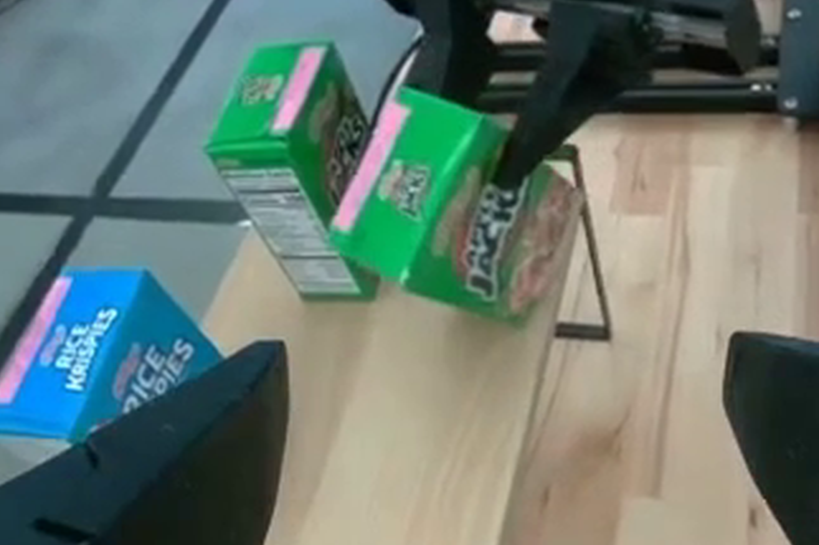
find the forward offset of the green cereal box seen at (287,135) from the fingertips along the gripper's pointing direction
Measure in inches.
10.0
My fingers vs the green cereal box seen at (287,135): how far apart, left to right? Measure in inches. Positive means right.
-2.9
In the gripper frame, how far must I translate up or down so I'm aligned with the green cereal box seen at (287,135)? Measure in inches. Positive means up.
-1.0
